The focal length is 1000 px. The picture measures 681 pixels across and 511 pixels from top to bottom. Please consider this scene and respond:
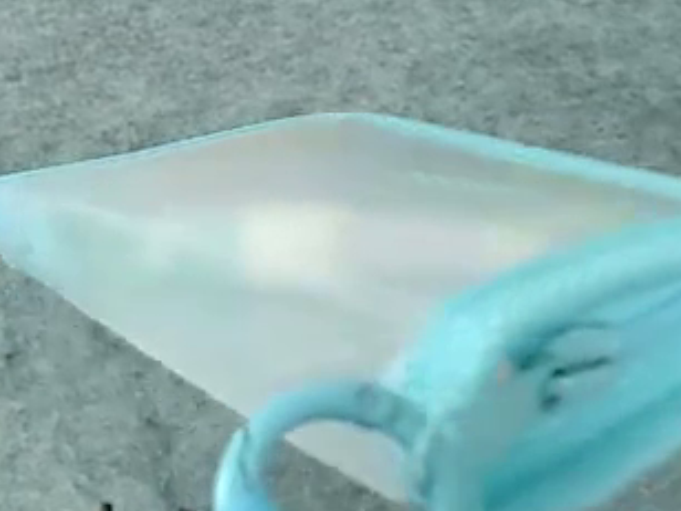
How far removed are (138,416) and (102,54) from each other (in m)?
0.140

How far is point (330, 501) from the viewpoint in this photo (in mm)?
208

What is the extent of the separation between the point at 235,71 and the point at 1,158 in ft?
0.257

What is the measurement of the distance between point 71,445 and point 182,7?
16.7cm

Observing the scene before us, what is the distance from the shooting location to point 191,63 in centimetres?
32.4

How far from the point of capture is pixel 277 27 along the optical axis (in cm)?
33.4

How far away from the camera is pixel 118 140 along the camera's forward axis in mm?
306

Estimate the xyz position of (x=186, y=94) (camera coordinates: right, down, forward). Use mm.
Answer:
(-48, -50, 316)

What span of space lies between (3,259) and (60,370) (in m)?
0.042

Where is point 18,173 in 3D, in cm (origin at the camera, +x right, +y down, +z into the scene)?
(-9.3, -2.4, 28.6)

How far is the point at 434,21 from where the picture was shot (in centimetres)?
33.5

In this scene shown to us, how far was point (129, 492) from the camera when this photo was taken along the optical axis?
0.226 metres

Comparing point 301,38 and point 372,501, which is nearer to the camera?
point 372,501

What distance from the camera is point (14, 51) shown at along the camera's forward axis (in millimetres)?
325

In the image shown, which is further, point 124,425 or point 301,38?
point 301,38

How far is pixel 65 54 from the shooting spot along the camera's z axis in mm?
326
